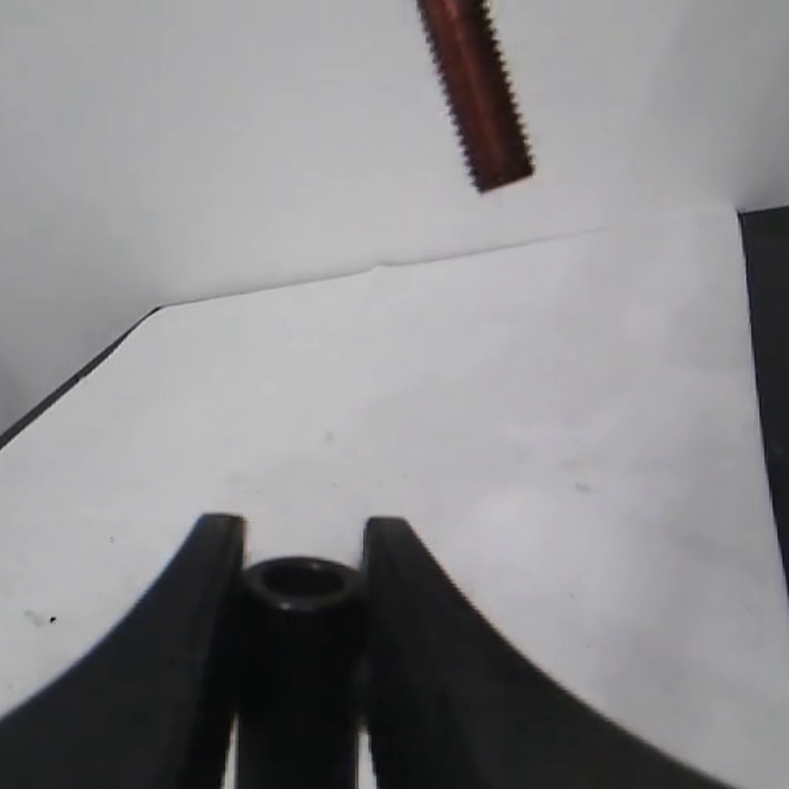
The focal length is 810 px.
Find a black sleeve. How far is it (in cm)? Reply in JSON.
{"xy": [301, 613], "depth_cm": 10.1}
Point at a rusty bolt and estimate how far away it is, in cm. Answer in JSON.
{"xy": [477, 91], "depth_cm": 11.4}
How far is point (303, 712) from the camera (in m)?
0.103
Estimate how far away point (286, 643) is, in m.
0.102
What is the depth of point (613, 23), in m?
0.625
